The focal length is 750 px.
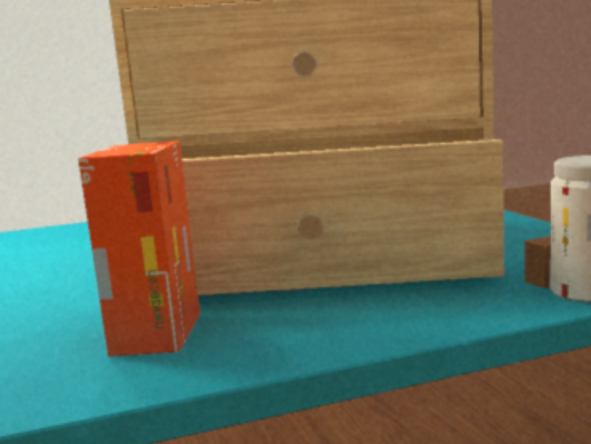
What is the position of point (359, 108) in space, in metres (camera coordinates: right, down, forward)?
(0.072, -0.127, 0.838)

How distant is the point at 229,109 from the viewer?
848 mm

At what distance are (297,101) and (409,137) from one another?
241 mm

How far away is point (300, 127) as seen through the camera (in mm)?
847

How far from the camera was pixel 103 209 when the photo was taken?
0.625 metres

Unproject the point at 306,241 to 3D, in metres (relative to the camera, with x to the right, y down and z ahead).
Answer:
(0.011, 0.019, 0.750)

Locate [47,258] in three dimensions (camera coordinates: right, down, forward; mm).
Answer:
(-338, 51, 1047)

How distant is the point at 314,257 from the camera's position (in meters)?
0.752

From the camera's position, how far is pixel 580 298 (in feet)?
2.209

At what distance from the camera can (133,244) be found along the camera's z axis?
0.629 meters

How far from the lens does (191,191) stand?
746mm

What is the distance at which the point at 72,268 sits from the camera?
0.980m

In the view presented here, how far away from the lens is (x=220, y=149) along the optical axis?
1.045 meters

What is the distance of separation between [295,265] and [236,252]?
0.061 metres

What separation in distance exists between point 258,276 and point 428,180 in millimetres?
196
